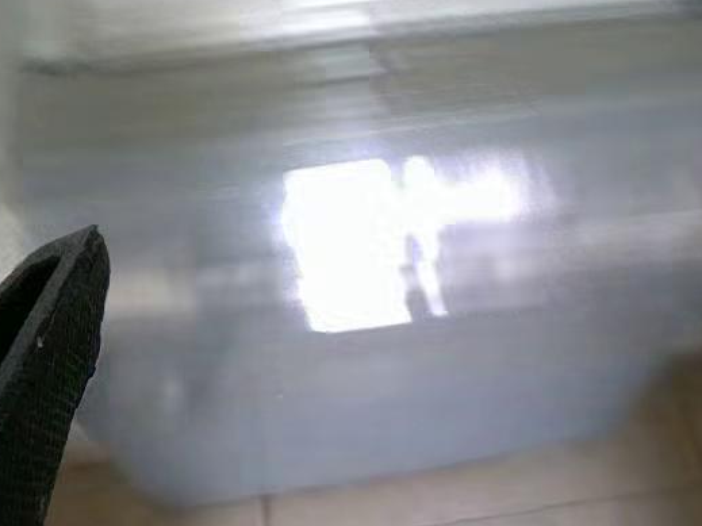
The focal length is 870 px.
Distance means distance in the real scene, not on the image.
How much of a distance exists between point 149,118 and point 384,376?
1.019 ft

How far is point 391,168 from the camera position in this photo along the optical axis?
0.491 m

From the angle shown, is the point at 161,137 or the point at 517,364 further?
the point at 517,364

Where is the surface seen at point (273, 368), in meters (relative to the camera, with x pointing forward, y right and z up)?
(0.676, -0.058, -0.079)

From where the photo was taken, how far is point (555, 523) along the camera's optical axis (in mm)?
1136

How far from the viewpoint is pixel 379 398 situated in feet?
2.511

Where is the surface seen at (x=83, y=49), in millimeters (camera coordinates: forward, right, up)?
(496, -148, 119)

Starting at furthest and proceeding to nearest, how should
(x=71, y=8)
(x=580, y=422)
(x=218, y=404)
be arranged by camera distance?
(x=580, y=422)
(x=218, y=404)
(x=71, y=8)

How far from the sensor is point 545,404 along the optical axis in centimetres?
87.9

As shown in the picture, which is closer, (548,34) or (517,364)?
(548,34)

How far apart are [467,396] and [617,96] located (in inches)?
14.63

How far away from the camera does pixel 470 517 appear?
1144 millimetres

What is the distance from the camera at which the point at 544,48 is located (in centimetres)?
52.5

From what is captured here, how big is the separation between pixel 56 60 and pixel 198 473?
49.2 cm

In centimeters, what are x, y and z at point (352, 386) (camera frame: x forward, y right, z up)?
(72.8, 0.2, -10.0)

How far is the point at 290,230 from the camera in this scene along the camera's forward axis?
518mm

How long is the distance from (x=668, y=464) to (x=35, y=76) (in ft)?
3.185

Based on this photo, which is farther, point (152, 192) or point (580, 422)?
point (580, 422)

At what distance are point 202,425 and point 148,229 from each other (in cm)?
30.4

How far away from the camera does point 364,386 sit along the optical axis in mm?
731

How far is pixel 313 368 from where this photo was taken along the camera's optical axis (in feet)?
2.240

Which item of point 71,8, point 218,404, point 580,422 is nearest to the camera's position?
point 71,8

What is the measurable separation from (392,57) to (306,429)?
405 mm
